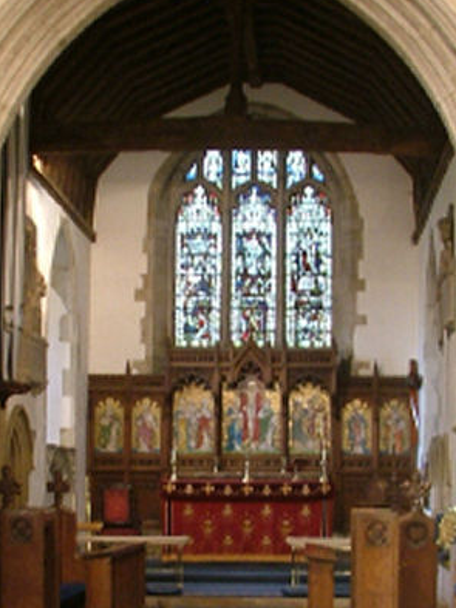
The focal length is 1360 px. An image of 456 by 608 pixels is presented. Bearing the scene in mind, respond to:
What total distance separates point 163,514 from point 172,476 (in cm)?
46

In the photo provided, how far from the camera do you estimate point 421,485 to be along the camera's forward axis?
12061 mm

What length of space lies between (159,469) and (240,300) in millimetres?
2412

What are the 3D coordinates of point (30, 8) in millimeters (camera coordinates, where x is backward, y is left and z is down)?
(-8585, 1237, -1848)

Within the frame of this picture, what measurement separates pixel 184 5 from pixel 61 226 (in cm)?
332

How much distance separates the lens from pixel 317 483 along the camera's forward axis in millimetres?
15202

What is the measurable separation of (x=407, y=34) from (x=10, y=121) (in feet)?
8.39

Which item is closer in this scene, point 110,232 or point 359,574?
point 359,574

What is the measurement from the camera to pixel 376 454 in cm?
1614

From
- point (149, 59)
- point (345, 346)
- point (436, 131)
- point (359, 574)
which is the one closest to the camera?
point (359, 574)

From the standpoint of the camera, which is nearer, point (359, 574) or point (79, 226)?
point (359, 574)

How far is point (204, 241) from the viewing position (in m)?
17.3

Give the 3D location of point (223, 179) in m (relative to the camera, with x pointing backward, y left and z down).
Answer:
(-17.32, 0.06, -1.57)

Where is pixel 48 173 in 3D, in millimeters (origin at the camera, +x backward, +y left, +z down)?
(-14578, 1913, -1391)

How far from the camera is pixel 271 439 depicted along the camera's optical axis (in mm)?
16197

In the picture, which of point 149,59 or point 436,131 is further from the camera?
point 149,59

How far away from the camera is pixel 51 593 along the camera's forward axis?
8663mm

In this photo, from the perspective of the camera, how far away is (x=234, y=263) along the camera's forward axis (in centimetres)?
1721

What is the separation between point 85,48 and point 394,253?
18.1 feet

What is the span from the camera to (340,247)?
17.0 meters

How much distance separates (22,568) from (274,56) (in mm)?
8194

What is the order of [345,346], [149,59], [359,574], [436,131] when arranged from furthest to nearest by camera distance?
[345,346] → [149,59] → [436,131] → [359,574]

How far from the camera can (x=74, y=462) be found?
624 inches
